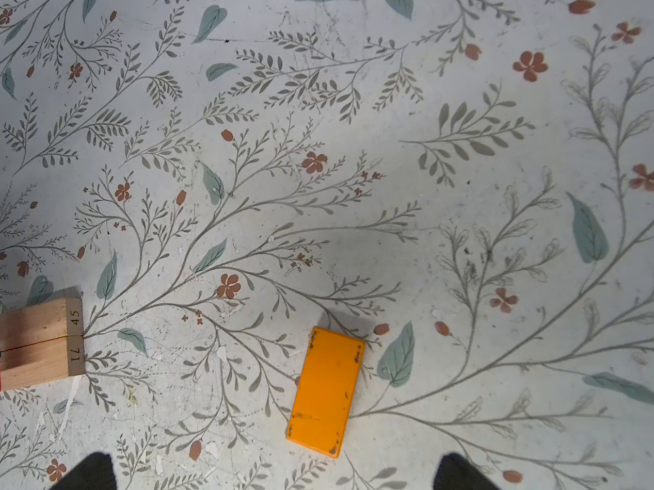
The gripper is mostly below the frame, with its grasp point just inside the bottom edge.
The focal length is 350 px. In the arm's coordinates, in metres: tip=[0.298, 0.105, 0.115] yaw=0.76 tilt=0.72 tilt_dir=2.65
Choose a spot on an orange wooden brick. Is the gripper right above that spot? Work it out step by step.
Orange wooden brick: at (332, 364)
Going straight down, the gripper lands at: (318, 414)
Error right in the image: about 0.009 m
Error up in the image: about 0.024 m
Image right, in the arm's axes = (cos(yaw), sin(yaw)) = (cos(0.76), sin(0.76)) = (0.725, 0.689)
Image up, in the arm's axes = (-sin(yaw), cos(yaw)) = (-0.689, 0.725)
Move = error right * image right + error up * image up = 0.009 * (0.725, 0.689) + 0.024 * (-0.689, 0.725) = (-0.010, 0.024) m
New position = tip + move = (0.298, 0.105) + (-0.010, 0.024) = (0.288, 0.129) m
Distance to move = sqrt((-0.010)^2 + 0.024^2) = 0.026 m
Lined up (within 0.02 m)? 0.026 >= 0.02, so no
